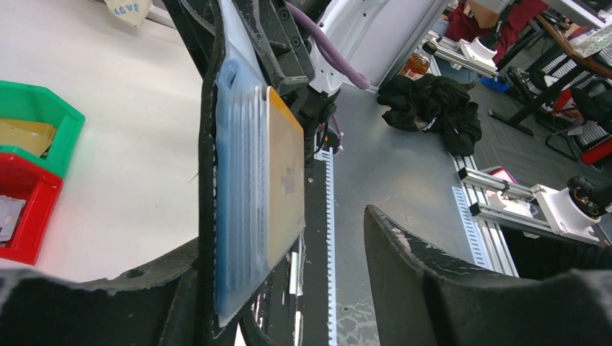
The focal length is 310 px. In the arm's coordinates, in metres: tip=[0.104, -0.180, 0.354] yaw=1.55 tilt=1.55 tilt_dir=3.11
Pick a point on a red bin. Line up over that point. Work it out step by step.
Red bin: at (28, 183)
Spot straight below the gripper: (220, 342)
Gap right in the picture: about -0.275 m
Gap up in the picture: about 0.161 m
Picture right, in the arm's axes = (cos(yaw), sin(yaw)) = (cos(1.55), sin(1.55)) = (0.021, 1.000)
Picture up, in the arm's axes = (-sin(yaw), cos(yaw)) = (-1.000, 0.021)
Move = gap right * picture right + gap up * picture up = -0.275 * (0.021, 1.000) + 0.161 * (-1.000, 0.021) = (-0.167, -0.272) m
Target = tip + move = (0.104, -0.180) + (-0.167, -0.272) = (-0.063, -0.452) m
Distance to move = sqrt((-0.167)^2 + (-0.272)^2) = 0.319 m
Lined up to begin with (within 0.02 m)? 0.319 >= 0.02, so no
